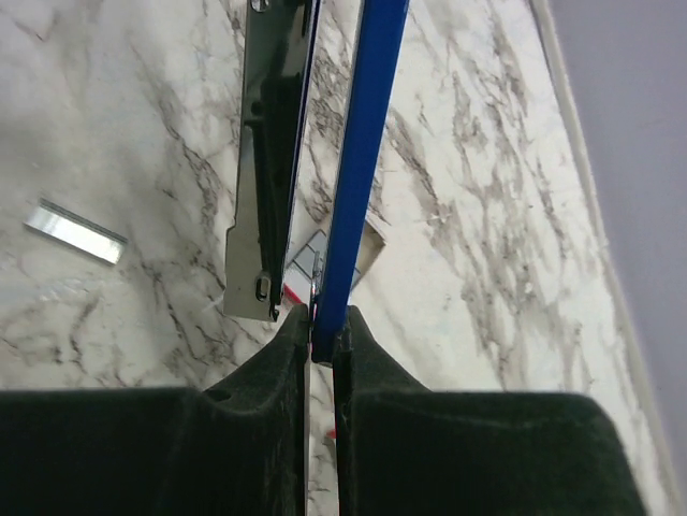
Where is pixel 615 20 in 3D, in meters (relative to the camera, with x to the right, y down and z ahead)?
(0.279, -0.246, 0.431)

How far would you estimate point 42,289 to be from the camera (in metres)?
0.170

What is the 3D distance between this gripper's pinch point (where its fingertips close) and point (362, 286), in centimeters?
11.3

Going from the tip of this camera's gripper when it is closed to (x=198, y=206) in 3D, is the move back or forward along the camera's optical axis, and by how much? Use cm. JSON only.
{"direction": "forward", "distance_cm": 6.2}

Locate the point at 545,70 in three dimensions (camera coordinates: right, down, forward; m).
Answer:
(0.214, -0.202, 0.447)

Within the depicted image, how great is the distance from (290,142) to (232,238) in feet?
0.110

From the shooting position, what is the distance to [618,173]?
455 millimetres

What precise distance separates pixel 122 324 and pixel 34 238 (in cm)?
4.9

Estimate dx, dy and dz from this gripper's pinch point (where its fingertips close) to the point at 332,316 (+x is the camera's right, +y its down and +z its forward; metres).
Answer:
(0.003, -0.003, -0.037)

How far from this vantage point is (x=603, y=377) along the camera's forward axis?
0.406 m

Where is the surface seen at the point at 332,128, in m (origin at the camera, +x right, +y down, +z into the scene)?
(-0.008, -0.083, 0.269)

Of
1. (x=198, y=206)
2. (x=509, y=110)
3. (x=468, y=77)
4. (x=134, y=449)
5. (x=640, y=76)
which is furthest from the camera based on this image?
(x=640, y=76)

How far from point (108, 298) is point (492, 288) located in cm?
26.4

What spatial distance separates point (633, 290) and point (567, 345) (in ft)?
0.501

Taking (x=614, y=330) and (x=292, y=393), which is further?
(x=614, y=330)

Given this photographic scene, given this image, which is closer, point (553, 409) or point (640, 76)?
point (553, 409)

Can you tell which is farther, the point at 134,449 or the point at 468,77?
the point at 468,77

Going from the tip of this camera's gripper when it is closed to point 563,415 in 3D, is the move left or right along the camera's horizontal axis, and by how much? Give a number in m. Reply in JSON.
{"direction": "right", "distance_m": 0.024}

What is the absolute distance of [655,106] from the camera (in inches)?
16.45

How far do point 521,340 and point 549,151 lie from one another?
7.90 inches

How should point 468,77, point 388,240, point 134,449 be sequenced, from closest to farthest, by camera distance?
point 134,449
point 388,240
point 468,77

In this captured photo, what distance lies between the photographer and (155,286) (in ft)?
0.637

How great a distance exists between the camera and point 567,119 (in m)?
0.458

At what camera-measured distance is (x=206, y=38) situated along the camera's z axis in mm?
230

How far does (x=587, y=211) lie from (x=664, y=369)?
19.3 centimetres

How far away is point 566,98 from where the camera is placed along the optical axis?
1.531 feet

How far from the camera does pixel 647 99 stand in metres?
0.421
